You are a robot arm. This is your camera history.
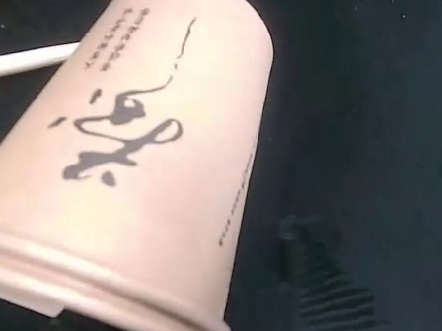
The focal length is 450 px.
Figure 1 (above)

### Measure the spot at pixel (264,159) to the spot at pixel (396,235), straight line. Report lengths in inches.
roughly 4.1 inches

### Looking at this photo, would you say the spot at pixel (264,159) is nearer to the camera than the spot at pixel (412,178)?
yep

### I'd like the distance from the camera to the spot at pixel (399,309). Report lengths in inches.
About 9.8 inches.

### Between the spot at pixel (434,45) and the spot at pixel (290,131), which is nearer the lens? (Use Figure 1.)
That's the spot at pixel (290,131).

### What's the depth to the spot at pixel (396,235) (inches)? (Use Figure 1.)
The depth is 9.7 inches.

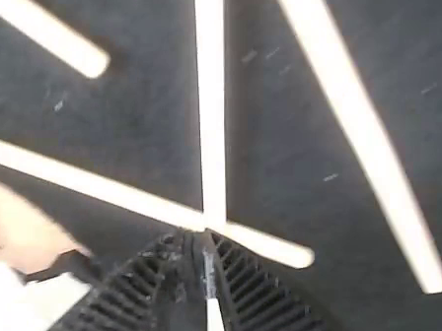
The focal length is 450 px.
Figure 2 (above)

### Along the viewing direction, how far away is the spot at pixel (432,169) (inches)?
It's 4.4 inches away.

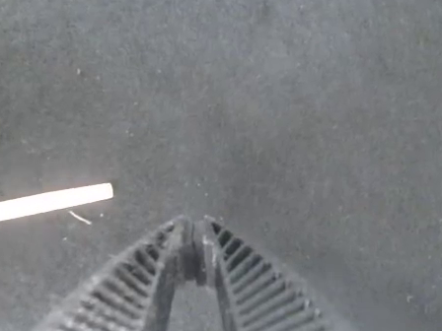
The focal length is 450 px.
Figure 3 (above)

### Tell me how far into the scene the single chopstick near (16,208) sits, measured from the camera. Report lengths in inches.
Somewhere near 6.1 inches.

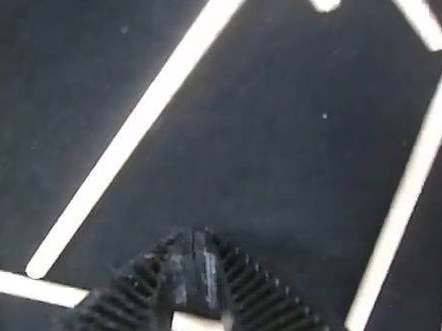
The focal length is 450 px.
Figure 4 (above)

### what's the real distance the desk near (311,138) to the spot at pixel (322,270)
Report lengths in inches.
1.8 inches or so.

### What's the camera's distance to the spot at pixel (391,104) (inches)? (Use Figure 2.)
4.2 inches from the camera.

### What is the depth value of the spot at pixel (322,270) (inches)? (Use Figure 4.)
About 5.6 inches.

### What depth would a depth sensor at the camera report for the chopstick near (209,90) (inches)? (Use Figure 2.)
Looks like 4.4 inches.

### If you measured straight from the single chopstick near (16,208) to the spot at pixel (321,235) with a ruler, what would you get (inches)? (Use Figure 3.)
Somewhere around 4.1 inches.

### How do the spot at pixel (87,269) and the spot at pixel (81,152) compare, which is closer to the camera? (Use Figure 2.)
Looks like the spot at pixel (81,152).

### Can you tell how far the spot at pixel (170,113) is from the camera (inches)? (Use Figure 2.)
It's roughly 4.6 inches from the lens.

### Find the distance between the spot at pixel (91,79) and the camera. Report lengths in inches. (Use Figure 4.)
Around 4.5 inches.

